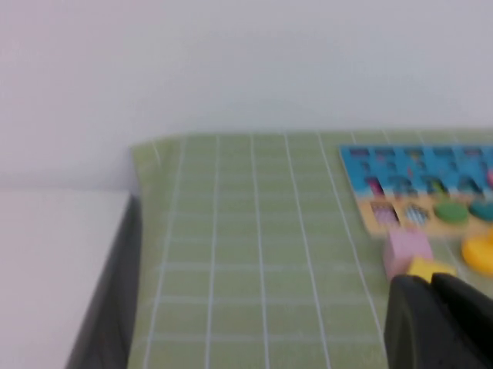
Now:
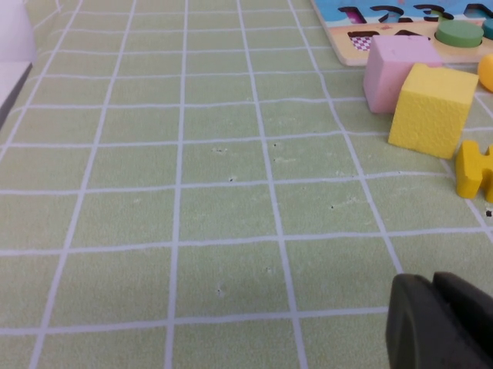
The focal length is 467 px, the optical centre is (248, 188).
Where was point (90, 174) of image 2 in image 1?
[211, 325]
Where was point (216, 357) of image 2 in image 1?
out of view
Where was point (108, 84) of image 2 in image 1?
[211, 247]
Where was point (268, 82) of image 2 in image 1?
[317, 248]
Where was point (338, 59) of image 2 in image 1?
[365, 228]
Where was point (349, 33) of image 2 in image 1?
[371, 203]
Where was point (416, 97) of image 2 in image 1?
hidden
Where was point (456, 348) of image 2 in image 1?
on the gripper
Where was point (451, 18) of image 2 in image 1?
[447, 191]
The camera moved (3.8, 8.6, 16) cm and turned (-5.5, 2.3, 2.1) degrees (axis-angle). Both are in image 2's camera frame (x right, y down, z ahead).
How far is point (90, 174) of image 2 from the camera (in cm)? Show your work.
Match in image 1: (211, 325)
Lens distortion: small
Corrected for the turn = (211, 325) rotated by (5.5, -2.3, -2.1) degrees = (197, 279)
Disparity in x = 197 - 90 = 107 px
Pixels from centre = 197 - 248 = -51 px
Depth = (focal length * move right - pixels from centre * move ahead) / disparity = (467 * 3.8 - (-51) * 16) / 107 = (1774.6 - (-816)) / 107 = 2590.6 / 107 = 24.2 cm
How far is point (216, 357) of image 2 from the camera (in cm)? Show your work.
Match in image 1: out of view, so can't triangulate
Depth: about 16.6 cm
